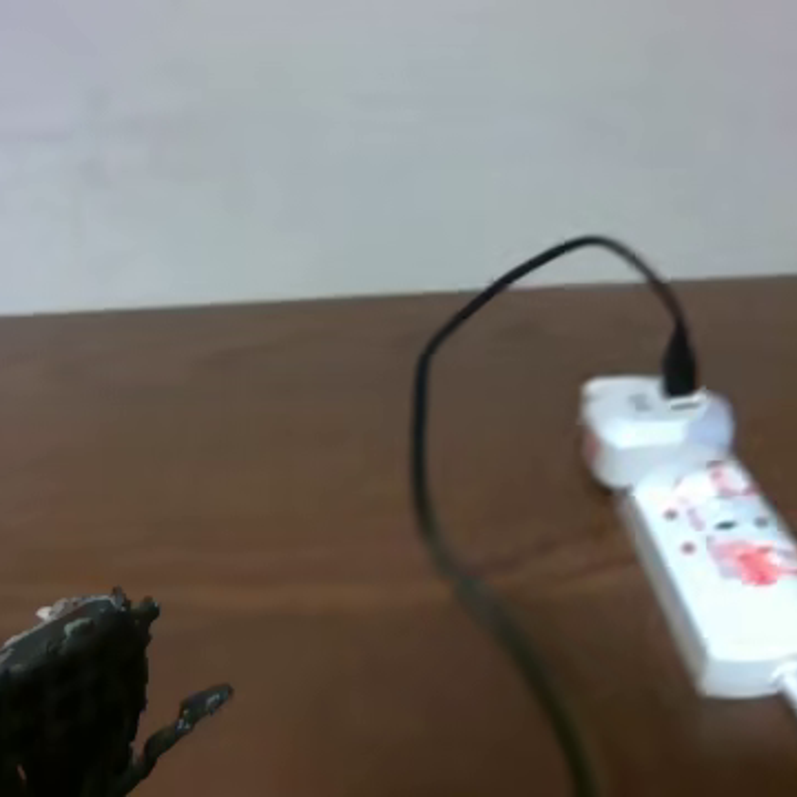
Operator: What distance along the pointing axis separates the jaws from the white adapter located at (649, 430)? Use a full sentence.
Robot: The approach-axis offset between the TCP and the white adapter located at (649, 430) is 23.1 cm.
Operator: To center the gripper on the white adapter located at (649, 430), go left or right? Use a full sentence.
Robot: Relative to my fingers, the white adapter located at (649, 430) is on my right.
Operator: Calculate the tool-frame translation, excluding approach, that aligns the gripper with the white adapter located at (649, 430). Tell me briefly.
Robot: Move the gripper 7.5 cm right and 8.5 cm down.
